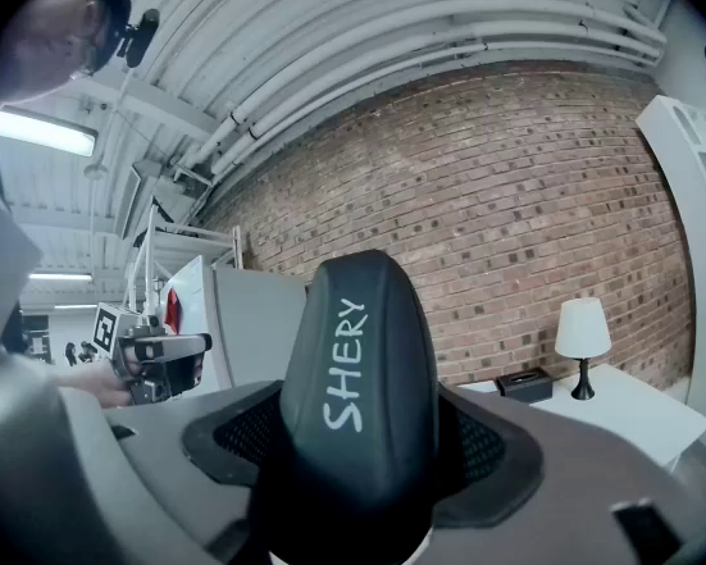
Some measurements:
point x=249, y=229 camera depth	137 cm
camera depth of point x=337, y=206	105 cm
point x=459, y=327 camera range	76 cm
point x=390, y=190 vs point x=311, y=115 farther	Point x=311, y=115
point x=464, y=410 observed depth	6 cm
